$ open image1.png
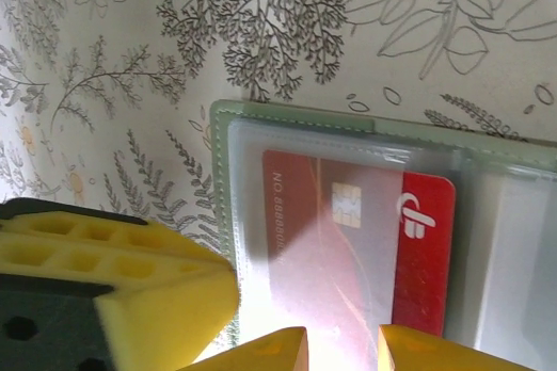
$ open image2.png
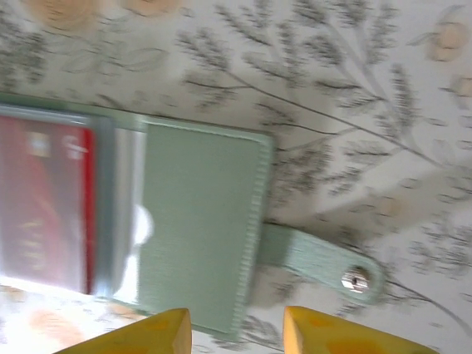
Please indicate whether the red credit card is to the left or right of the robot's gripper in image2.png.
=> Left.
